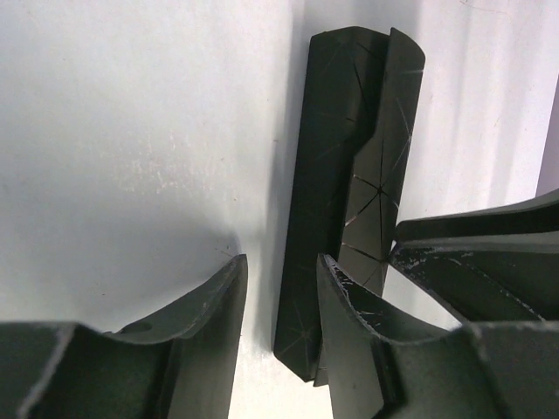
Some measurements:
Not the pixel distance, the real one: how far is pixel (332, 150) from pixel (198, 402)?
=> About 11.1 cm
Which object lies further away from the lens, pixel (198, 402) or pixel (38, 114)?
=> Pixel (38, 114)
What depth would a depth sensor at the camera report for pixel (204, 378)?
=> About 7.4 cm
